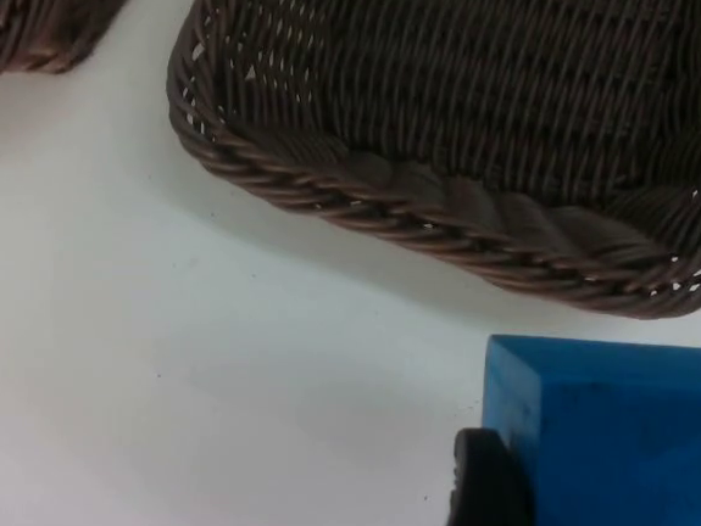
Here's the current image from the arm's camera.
closer one? the surface at (10, 54) / the surface at (71, 438) Answer: The surface at (10, 54)
Judging from the image, how far is the surface at (438, 482) from the surface at (10, 54)? Roughly is fine. Answer: Around 21 cm
Depth to the surface at (644, 468), please. Roughly is fine. Answer: Around 10 cm
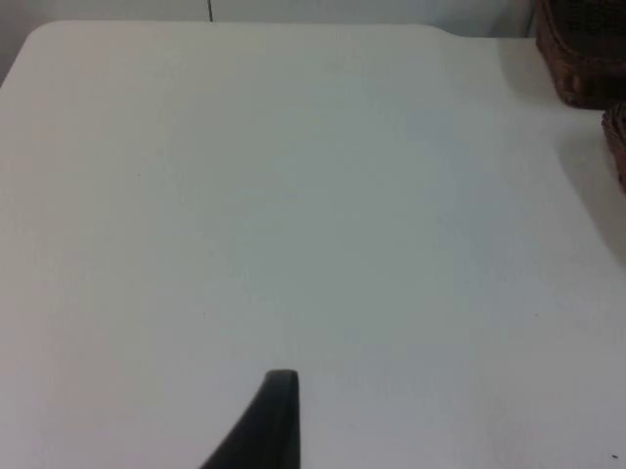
closer one? the surface at (454, 152) / the surface at (589, 277) Answer: The surface at (589, 277)
Judging from the image, how far is the surface at (105, 72) from the surface at (343, 442)? Roughly is fine. Answer: Around 49 cm
Depth to the surface at (68, 205), please. Roughly is fine. Answer: Around 54 cm
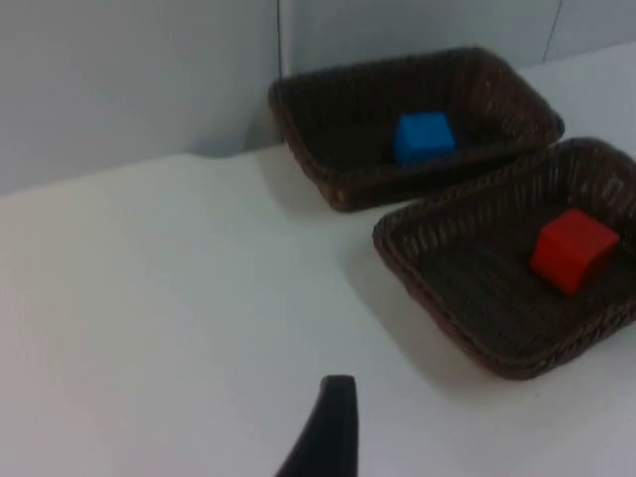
closer one? the surface at (550, 242) / the surface at (442, 451) Answer: The surface at (442, 451)
Judging from the image, how far is the surface at (571, 119) from the surface at (608, 260)? Roughly is fine. Answer: Around 28 cm
Depth to the surface at (608, 260), please. Roughly is fine. Answer: Around 58 cm
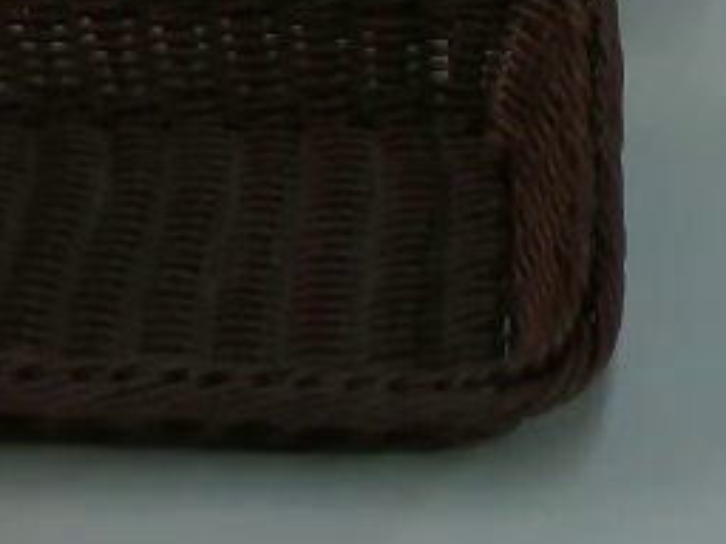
closer one? the surface at (565, 196) / the surface at (293, 100) Answer: The surface at (565, 196)
Judging from the image, how far is the surface at (29, 409) from the surface at (43, 474)? Roughly is fine. Answer: Around 5 cm
Depth to the surface at (628, 205), please. Roughly is fine. Answer: Around 56 cm
